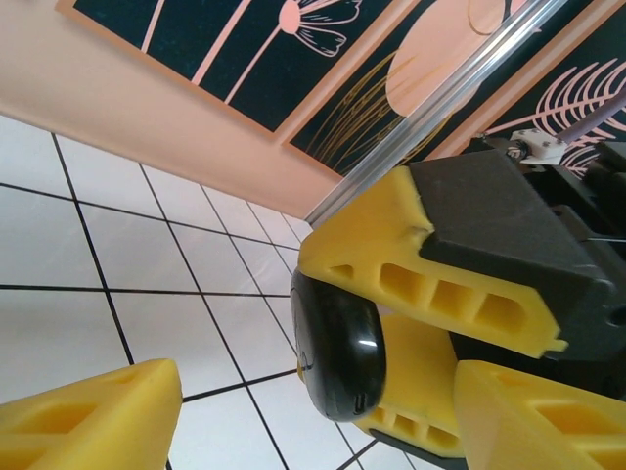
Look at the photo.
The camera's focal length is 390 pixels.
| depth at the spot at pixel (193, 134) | 526 millimeters |
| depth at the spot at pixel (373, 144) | 782 millimeters |
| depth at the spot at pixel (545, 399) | 73 millimeters |
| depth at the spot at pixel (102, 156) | 424 millimeters |
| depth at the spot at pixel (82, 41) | 372 millimeters |
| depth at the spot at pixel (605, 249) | 86 millimeters |
